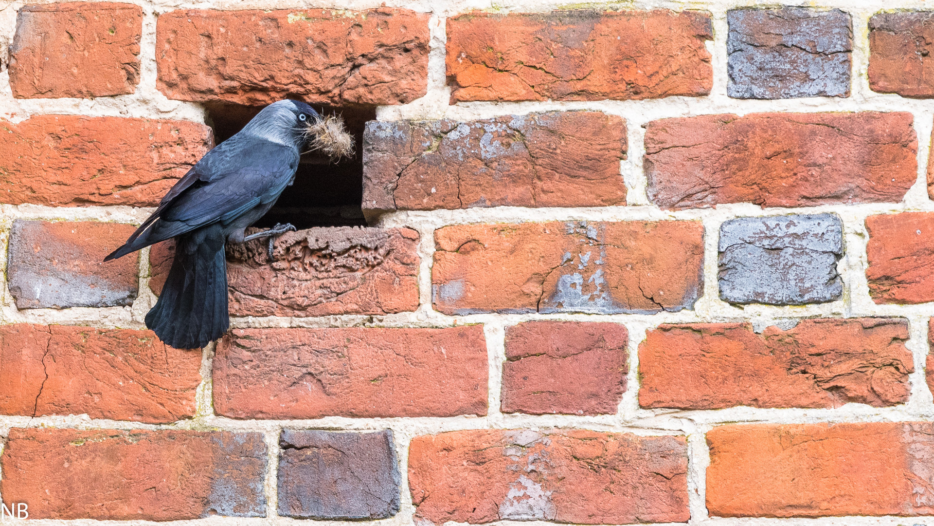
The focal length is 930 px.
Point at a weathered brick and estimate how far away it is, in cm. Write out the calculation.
Location: (548, 478)
Endpoints: (408, 475), (686, 480)
Apparent size = √((686 − 408)² + (480 − 475)²) = 278 px
True size ≈ 21.9 cm
Distance from the camera = focal length × true size ÷ apparent size = 930 × 21.9 ÷ 278 = 73.3 cm
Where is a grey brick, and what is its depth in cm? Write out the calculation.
Location: (781, 259)
Endpoints: (719, 264), (841, 254)
Apparent size = √((841 − 719)² + (264 − 254)²) = 122 px
True size ≈ 9.8 cm
Distance from the camera = focal length × true size ÷ apparent size = 930 × 9.8 ÷ 122 = 74.7 cm
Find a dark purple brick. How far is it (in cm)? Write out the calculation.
Location: (338, 476)
Endpoints: (278, 472), (400, 478)
Apparent size = √((400 − 278)² + (478 − 472)²) = 122 px
True size ≈ 9.6 cm
Distance from the camera = focal length × true size ÷ apparent size = 930 × 9.6 ÷ 122 = 73.2 cm
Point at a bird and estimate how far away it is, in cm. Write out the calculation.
Location: (225, 215)
Endpoints: (151, 328), (302, 103)
Apparent size = √((302 − 151)² + (328 − 103)²) = 271 px
True size ≈ 21.8 cm
Distance from the camera = focal length × true size ÷ apparent size = 930 × 21.8 ÷ 271 = 74.8 cm
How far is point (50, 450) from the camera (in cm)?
75.1
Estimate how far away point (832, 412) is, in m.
0.734
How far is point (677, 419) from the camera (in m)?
0.742
